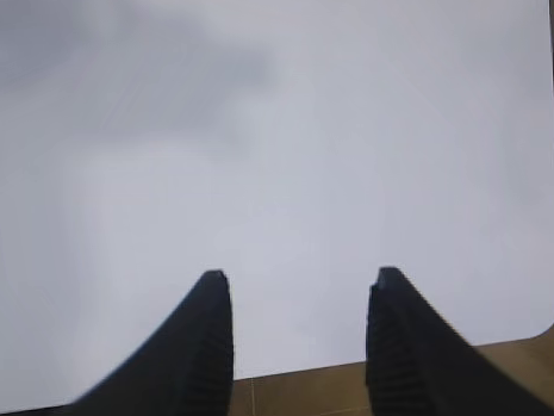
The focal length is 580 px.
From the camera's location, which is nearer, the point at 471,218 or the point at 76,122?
the point at 76,122

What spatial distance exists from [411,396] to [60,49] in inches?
11.27

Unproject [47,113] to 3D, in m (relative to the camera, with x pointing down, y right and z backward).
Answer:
(-0.050, -0.122, -0.315)

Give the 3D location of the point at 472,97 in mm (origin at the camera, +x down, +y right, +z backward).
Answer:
(-68, 120, -352)

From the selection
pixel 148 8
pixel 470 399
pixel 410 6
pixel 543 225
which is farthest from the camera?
pixel 543 225

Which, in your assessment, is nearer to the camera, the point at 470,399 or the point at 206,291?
the point at 470,399

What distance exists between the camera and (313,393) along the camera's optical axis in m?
1.062

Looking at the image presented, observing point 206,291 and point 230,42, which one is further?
point 230,42

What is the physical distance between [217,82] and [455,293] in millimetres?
193

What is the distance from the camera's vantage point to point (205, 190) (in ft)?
1.089

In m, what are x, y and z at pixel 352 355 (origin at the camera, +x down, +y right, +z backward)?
(0.088, 0.045, -0.355)

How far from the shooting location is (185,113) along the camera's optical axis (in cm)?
32.6

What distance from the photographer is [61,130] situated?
31.7 cm

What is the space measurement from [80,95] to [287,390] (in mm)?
838

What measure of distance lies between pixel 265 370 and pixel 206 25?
19.9 cm

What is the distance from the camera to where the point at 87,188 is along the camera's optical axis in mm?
322

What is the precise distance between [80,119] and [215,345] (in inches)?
9.88

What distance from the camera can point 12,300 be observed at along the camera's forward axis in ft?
1.056

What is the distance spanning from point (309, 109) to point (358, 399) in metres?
0.850

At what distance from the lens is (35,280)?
0.323 meters

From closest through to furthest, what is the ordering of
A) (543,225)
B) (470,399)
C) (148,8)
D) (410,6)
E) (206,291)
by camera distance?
(470,399)
(206,291)
(148,8)
(410,6)
(543,225)

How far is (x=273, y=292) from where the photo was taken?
0.344 m

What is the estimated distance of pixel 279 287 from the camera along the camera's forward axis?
0.344m
